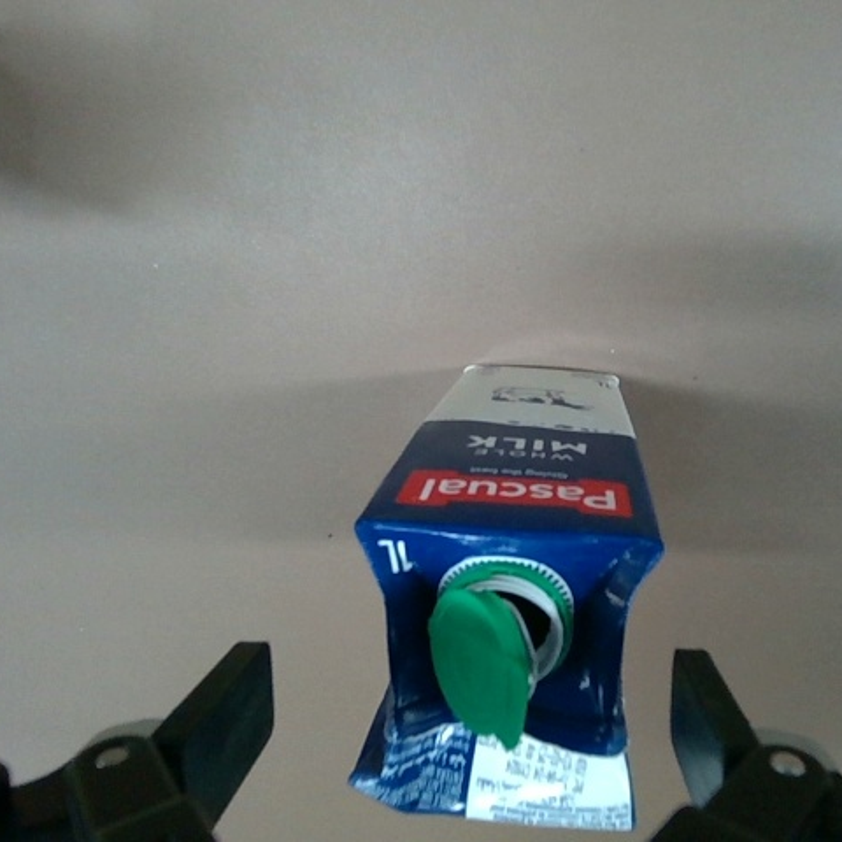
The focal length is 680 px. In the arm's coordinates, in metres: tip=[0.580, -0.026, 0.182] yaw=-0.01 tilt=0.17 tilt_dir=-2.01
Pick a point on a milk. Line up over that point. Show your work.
Milk: pixel (507, 607)
Going straight down, the gripper lands at: (473, 685)
Offset right in the picture ≈ 0.011 m
Offset up in the picture ≈ 0.031 m
Picture right, in the arm's axes = (cos(yaw), sin(yaw)) = (cos(-0.01), sin(-0.01)) = (1.000, -0.010)
Picture up, in the arm's axes = (-sin(yaw), cos(yaw)) = (0.010, 1.000)
Move = offset right · picture right + offset up · picture up = 0.011 · (1.000, -0.010) + 0.031 · (0.010, 1.000) = (0.011, 0.031) m
Target = tip + move = (0.580, -0.026) + (0.011, 0.031) = (0.591, 0.005) m
Distance to move = √(0.011² + 0.031²) = 0.033 m
Lined up already (within 0.02 m)? 0.033 ≥ 0.02, so no
